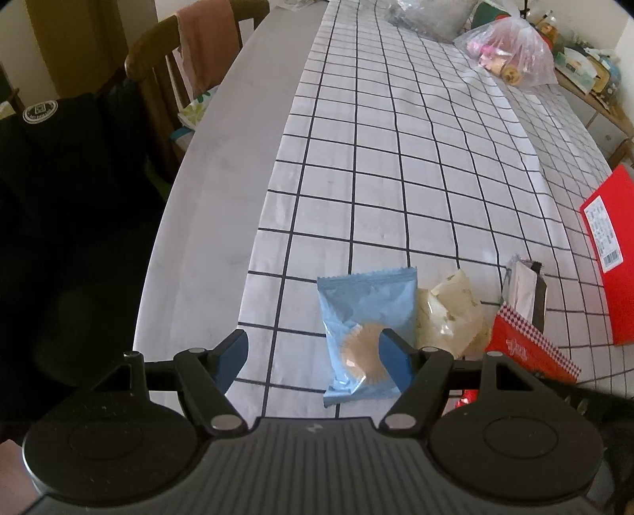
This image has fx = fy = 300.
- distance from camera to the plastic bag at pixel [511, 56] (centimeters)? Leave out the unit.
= 39.1
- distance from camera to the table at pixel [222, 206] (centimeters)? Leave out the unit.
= 23.8
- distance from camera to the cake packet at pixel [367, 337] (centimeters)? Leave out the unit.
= 16.7
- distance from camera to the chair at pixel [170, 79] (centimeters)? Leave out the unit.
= 52.0
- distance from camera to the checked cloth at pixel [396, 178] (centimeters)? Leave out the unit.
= 26.7
